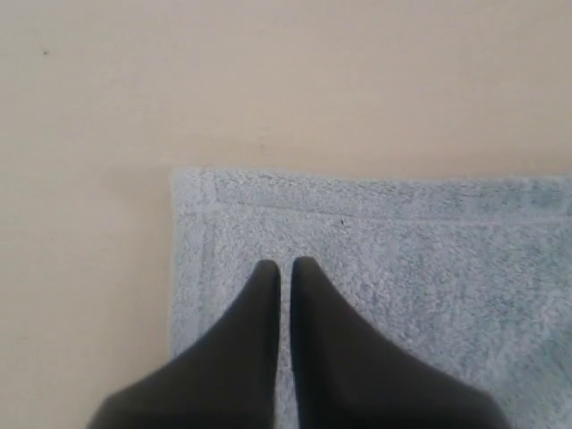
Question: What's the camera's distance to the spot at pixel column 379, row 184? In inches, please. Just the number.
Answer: 7.8

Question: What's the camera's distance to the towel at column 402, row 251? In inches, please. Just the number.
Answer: 7.6

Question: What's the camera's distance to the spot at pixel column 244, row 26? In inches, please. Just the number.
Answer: 9.3

